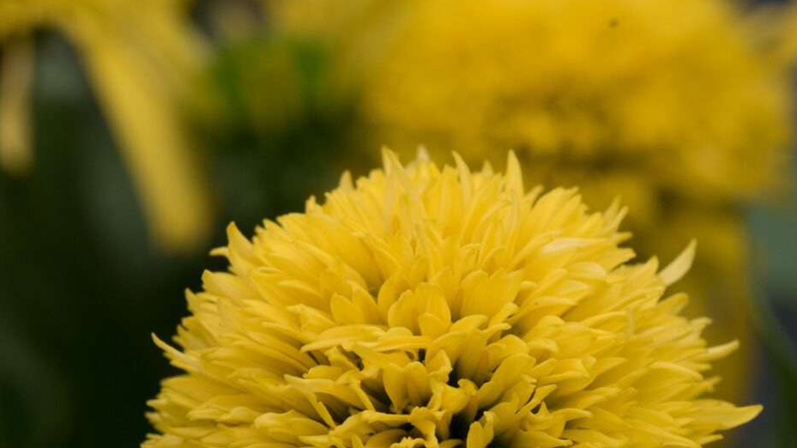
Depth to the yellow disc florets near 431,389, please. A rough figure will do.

It's 10in away.

